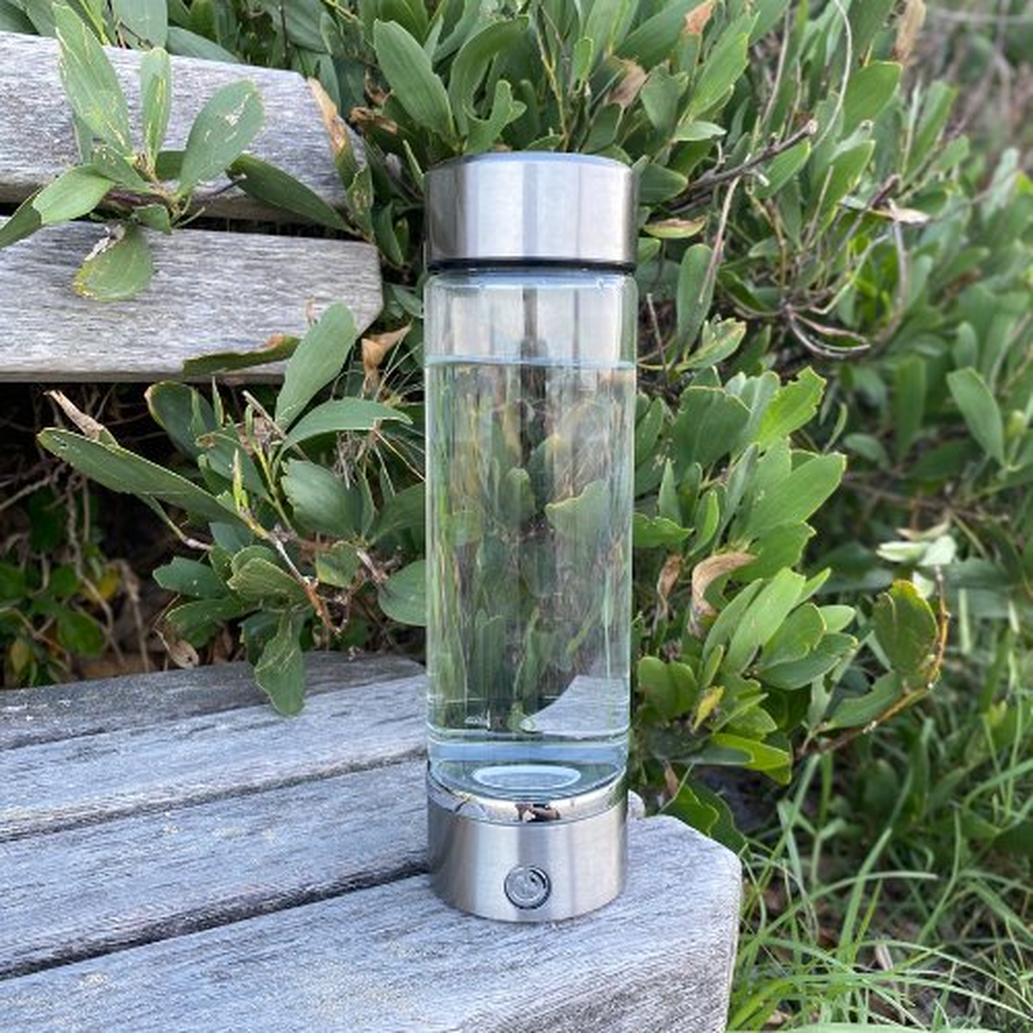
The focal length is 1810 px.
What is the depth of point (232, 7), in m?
0.74
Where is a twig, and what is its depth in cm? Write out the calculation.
Position in the image: (750, 162)
Opposite edges: (676, 209), (817, 124)
Apparent size = √((817 − 676)² + (209 − 124)²) = 165 px
Actual size ≈ 6.7 cm
Depth = focal length × actual size ÷ apparent size = 1810 × 6.7 ÷ 165 = 73.5 cm
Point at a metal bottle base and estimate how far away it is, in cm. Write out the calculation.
Position in the image: (527, 854)
Opposite edges: (430, 854), (627, 854)
Apparent size = 627 − 430 = 197 px
Actual size ≈ 6.0 cm
Depth = focal length × actual size ÷ apparent size = 1810 × 6.0 ÷ 197 = 55.1 cm
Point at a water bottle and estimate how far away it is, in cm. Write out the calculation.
Position in the image: (529, 531)
Opposite edges: (529, 153), (529, 916)
Apparent size = 916 − 153 = 763 px
Actual size ≈ 23.8 cm
Depth = focal length × actual size ÷ apparent size = 1810 × 23.8 ÷ 763 = 56.5 cm
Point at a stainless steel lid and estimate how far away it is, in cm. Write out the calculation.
Position in the image: (531, 209)
Opposite edges: (426, 209), (635, 211)
Apparent size = √((635 − 426)² + (211 − 209)²) = 209 px
Actual size ≈ 6.0 cm
Depth = focal length × actual size ÷ apparent size = 1810 × 6.0 ÷ 209 = 52.0 cm
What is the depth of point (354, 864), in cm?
58.5
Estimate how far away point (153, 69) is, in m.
0.62
